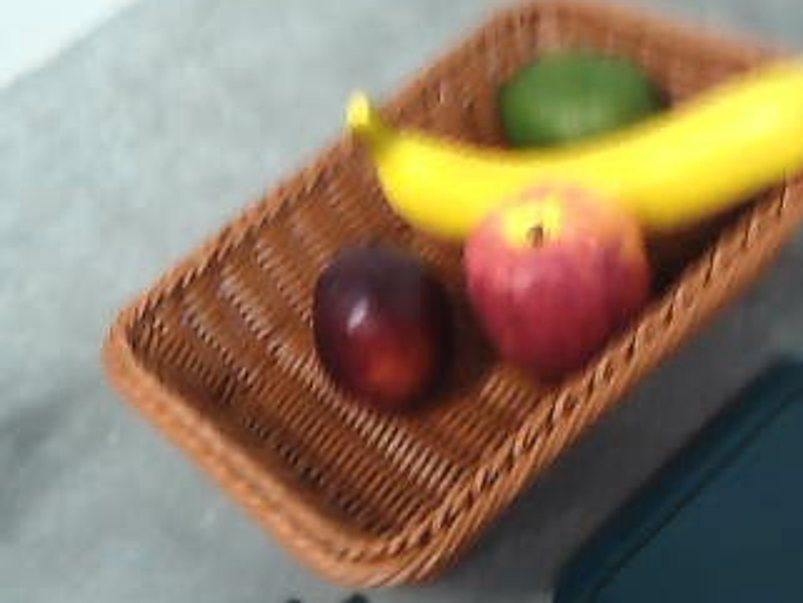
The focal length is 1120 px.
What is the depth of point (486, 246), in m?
0.429
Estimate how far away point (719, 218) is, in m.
0.468
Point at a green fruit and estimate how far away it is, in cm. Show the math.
Position in the image: (576, 96)
Opposite edges: (500, 113), (647, 73)
Apparent span = √((647 − 500)² + (113 − 73)²) = 152 px
True span ≈ 6.6 cm
Distance = focal length × true span / apparent span = 1120 × 6.6 / 152 = 48.6 cm
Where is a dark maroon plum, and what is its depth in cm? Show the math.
Position in the image: (381, 326)
Opposite edges: (381, 248), (381, 406)
Apparent span = 406 − 248 = 158 px
True span ≈ 6.3 cm
Distance = focal length × true span / apparent span = 1120 × 6.3 / 158 = 44.7 cm
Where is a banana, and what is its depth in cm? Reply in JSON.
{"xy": [626, 171], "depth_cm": 44.8}
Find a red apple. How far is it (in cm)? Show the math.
Position in the image: (556, 276)
Opposite edges: (480, 326), (637, 222)
Apparent span = √((637 − 480)² + (326 − 222)²) = 188 px
True span ≈ 7.0 cm
Distance = focal length × true span / apparent span = 1120 × 7.0 / 188 = 41.7 cm
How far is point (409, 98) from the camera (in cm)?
52.3
